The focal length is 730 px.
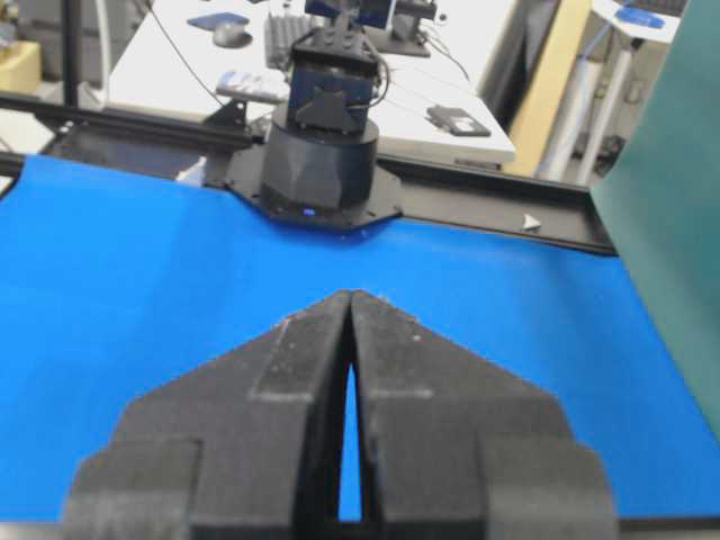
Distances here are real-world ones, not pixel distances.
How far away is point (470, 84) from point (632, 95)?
1.305 m

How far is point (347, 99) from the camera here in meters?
0.740

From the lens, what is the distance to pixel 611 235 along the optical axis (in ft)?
2.762

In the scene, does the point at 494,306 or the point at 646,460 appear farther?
the point at 494,306

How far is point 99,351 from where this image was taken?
0.546 metres

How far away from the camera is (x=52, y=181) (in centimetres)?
73.1

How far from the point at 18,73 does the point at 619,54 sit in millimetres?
2082

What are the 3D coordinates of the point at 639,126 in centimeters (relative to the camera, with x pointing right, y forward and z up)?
(32.8, 84.0, 17.5)

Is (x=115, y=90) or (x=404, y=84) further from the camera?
(x=404, y=84)

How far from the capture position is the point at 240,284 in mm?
658

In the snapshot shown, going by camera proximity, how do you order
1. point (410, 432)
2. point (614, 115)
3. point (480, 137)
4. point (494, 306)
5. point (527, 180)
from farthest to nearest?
point (614, 115) → point (480, 137) → point (527, 180) → point (494, 306) → point (410, 432)

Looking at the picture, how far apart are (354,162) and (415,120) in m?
0.431

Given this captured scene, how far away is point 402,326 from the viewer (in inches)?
4.88

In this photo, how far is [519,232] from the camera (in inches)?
31.83

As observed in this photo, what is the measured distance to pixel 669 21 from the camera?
193.7 cm

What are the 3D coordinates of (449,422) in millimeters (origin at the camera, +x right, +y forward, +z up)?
(11, 83, -16)

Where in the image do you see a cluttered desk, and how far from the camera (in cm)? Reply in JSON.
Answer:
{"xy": [339, 68], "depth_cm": 73.4}

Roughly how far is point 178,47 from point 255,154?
0.471 metres
